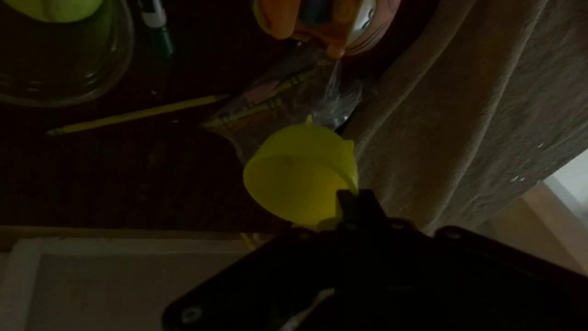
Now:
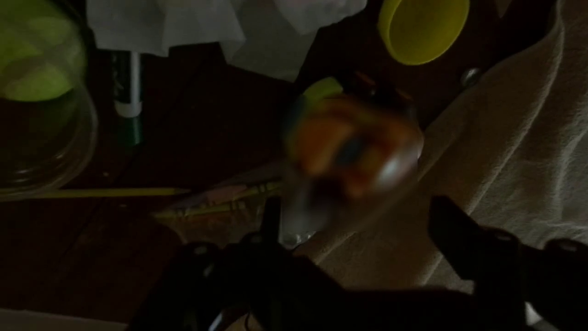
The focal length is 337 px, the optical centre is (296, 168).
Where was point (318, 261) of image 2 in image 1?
[362, 146]
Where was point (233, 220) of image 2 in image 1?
[274, 118]
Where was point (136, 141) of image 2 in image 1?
[169, 51]
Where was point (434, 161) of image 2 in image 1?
[465, 15]
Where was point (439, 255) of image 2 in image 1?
[484, 121]
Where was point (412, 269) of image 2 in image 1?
[458, 141]
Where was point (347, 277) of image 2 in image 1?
[394, 161]
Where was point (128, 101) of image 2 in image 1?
[153, 10]
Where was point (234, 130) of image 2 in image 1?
[254, 24]
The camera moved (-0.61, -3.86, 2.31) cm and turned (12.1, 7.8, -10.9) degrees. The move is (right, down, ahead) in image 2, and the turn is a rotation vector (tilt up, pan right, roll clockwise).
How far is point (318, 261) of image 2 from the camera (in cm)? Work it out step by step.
Same point in image 1: (362, 146)
Lens distortion: small
Corrected for the turn = (362, 146) rotated by (-12.1, -7.8, 10.9) degrees = (312, 226)
Parallax in y = 226 − 261 = -35 px
Pixels from centre = 226 − 168 = 58 px
Depth = (focal length × move down − pixels from centre × move ahead) ÷ parallax = (337 × (-3.86) − 58 × 2.31) ÷ (-35) = (-1300.82 − 133.98) ÷ (-35) = -1434.8 ÷ (-35) = 41.0 cm
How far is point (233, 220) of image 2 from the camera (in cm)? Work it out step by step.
Same point in image 1: (274, 118)
Lens distortion: small
Corrected for the turn = (274, 118) rotated by (-12.1, -7.8, 10.9) degrees = (231, 181)
Parallax in y = 181 − 220 = -39 px
Pixels from centre = 181 − 168 = 13 px
Depth = (focal length × move down − pixels from centre × move ahead) ÷ parallax = (337 × (-3.86) − 13 × 2.31) ÷ (-39) = (-1300.82 − 30.03) ÷ (-39) = -1330.85 ÷ (-39) = 34.1 cm
